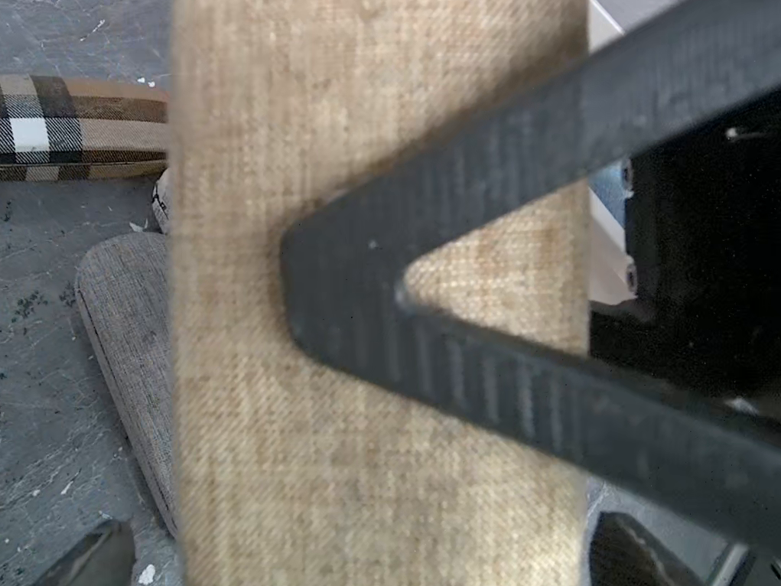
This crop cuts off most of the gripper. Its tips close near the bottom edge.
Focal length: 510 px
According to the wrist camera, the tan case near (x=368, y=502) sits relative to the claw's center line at 1.2 inches up.
